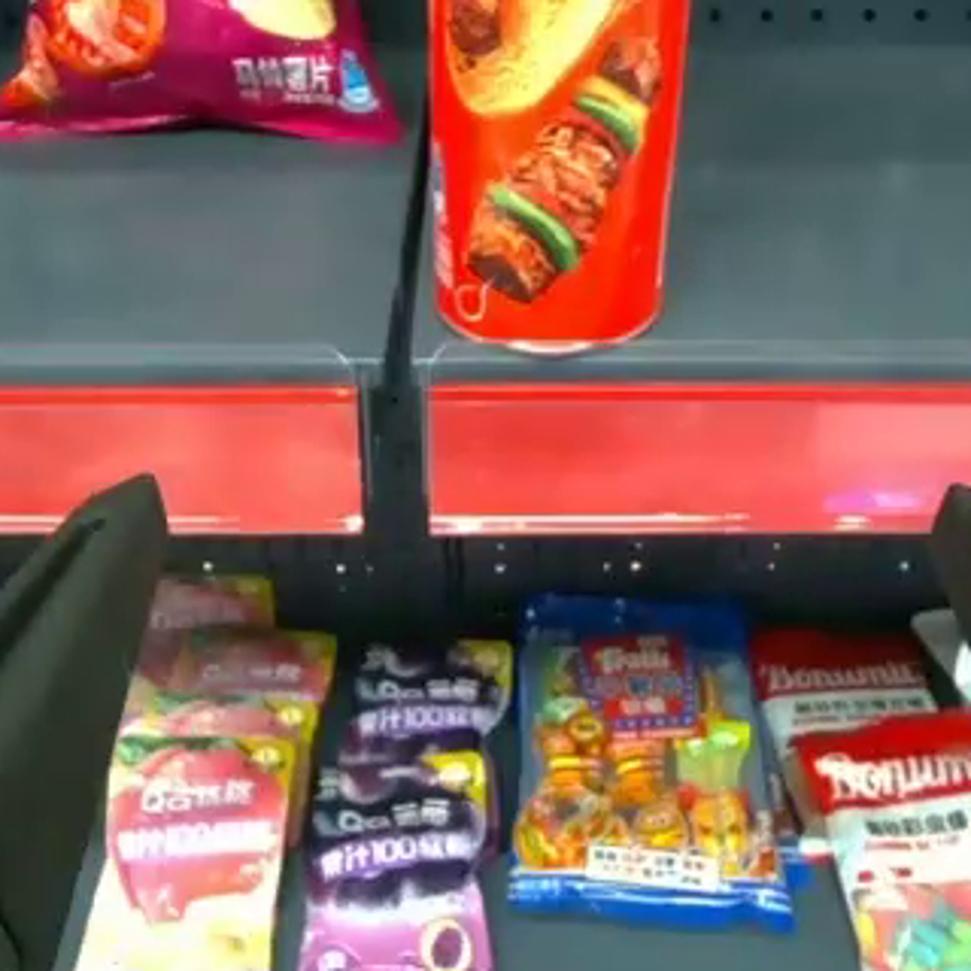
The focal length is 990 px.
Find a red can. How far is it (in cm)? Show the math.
Location: (556, 165)
Edges: (438, 174), (672, 174)
Size in the image = 672 − 438 = 234 px
True size ≈ 5.8 cm
Depth = focal length × true size ÷ size in the image = 990 × 5.8 ÷ 234 = 24.5 cm
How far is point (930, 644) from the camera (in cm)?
68.9
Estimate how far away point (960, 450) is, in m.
0.259
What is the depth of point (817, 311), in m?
0.269
